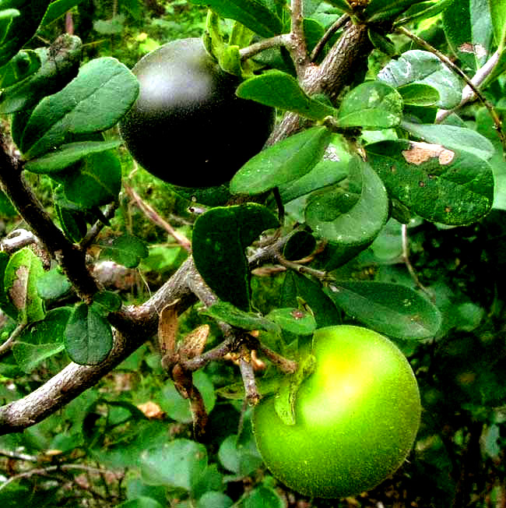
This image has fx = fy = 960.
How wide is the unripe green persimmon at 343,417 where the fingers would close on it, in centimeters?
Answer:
It's about 2.3 centimeters across.
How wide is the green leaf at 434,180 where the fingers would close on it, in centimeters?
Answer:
It's about 0.9 centimeters across.
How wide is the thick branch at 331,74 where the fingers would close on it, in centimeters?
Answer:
It's about 0.5 centimeters across.
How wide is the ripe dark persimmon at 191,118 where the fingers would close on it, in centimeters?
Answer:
It's about 1.9 centimeters across.
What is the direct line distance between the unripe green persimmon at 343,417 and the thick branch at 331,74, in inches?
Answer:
1.7 inches or so.
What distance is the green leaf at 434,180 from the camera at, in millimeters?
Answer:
Maybe 118 millimeters.
